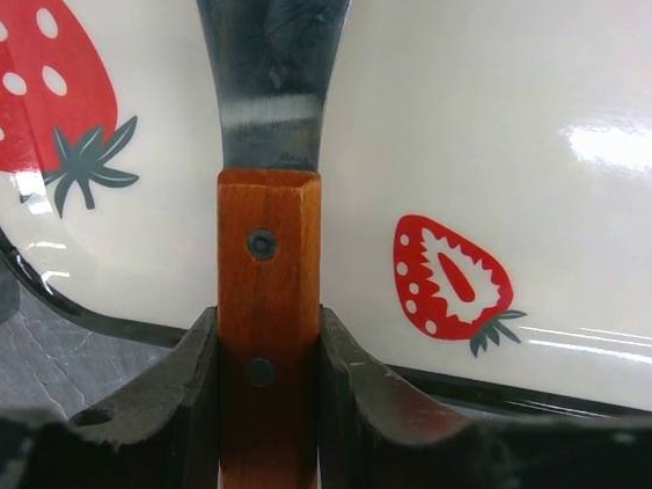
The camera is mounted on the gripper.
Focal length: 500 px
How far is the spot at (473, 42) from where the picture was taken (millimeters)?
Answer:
116mm
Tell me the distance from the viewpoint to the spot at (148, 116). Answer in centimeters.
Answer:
14.6cm
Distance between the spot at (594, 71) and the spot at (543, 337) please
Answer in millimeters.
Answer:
71mm
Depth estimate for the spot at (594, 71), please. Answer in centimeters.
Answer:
11.3cm
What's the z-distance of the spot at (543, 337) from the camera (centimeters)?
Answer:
14.5cm
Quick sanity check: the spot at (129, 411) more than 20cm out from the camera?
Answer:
no
